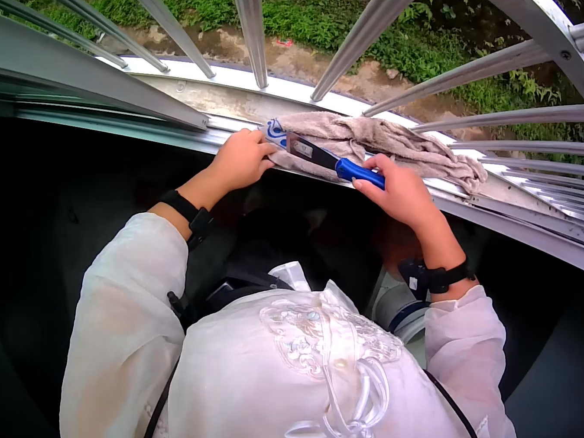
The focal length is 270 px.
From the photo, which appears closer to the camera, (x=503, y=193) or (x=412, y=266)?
(x=412, y=266)

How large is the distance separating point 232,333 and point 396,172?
279 millimetres

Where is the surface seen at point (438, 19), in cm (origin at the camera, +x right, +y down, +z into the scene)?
(114.4, -153.7, 139.7)

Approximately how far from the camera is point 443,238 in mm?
294

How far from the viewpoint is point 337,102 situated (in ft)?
1.644

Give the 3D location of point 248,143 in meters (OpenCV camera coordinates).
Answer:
(-0.070, -0.120, 0.405)

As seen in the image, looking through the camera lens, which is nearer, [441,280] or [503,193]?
[441,280]

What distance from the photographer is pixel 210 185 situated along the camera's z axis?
35.1 centimetres

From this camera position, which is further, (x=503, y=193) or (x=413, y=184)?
(x=503, y=193)

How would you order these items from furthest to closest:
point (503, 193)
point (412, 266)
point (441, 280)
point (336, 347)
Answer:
point (503, 193) → point (412, 266) → point (441, 280) → point (336, 347)

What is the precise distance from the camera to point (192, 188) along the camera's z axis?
13.40 inches

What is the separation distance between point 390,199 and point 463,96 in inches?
91.37

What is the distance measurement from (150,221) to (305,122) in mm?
323

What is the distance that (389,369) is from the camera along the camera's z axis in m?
0.195

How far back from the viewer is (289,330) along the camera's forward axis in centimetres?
21.9

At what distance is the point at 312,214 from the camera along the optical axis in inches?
50.76

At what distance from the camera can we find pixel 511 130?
187.1cm

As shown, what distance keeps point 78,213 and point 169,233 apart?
6.876ft

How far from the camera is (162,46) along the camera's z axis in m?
1.621

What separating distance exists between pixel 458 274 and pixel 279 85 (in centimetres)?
46.2

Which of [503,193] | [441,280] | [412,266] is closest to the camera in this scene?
[441,280]

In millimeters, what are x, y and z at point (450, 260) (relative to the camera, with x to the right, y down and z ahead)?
(202, 56, 294)

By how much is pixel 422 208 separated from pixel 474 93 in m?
2.346
